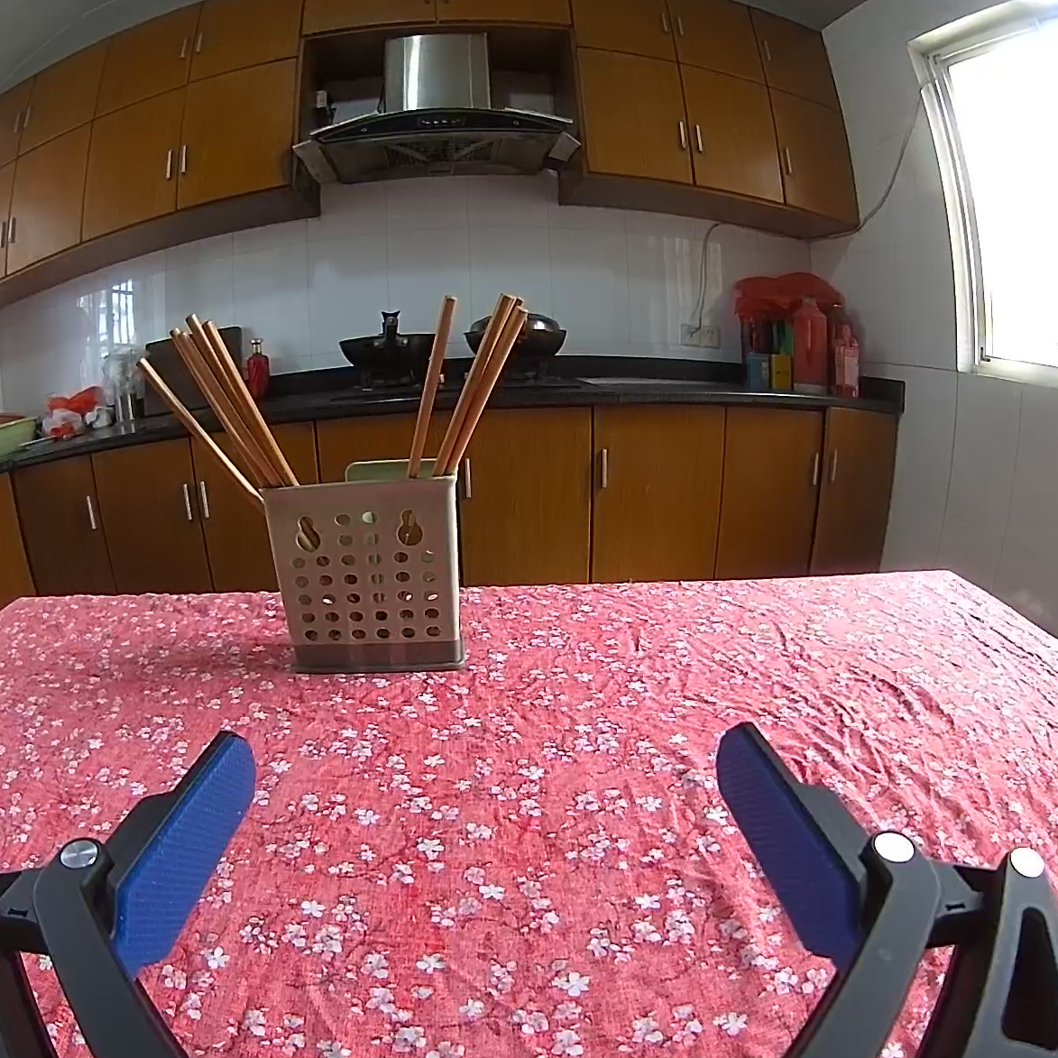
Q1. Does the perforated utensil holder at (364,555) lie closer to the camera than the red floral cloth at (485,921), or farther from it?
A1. Farther.

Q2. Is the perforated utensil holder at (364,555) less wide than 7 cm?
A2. No.

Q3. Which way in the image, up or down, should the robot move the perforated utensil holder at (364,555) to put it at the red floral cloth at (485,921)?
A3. Down.

